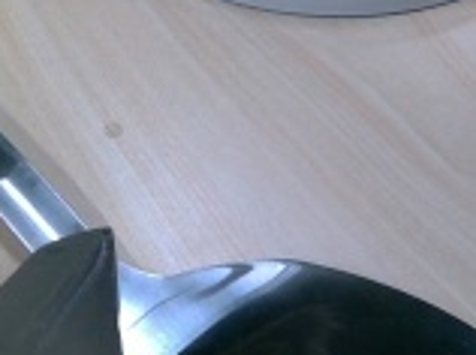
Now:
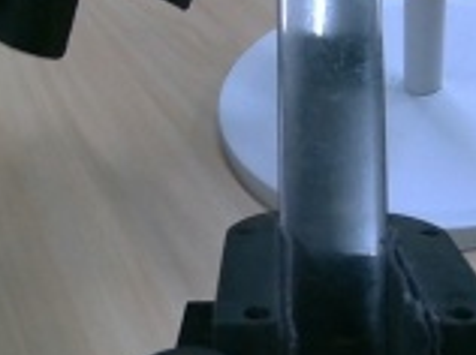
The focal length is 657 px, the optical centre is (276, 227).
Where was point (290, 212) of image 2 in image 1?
moved
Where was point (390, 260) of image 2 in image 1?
on the gripper
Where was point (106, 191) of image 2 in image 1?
out of view
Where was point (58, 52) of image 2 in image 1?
moved
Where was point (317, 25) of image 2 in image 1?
out of view
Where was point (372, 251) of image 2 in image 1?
moved
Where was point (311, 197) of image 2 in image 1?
moved
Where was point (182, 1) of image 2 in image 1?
moved
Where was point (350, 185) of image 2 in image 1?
moved
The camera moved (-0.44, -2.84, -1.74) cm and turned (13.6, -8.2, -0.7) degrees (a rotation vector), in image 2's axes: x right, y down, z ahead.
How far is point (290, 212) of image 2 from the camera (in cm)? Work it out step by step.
In image 1: it moved, so can't triangulate
Depth ≈ 8.4 cm
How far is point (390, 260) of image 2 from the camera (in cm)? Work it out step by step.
In image 1: it moves with the camera, so can't triangulate
Depth ≈ 8.2 cm
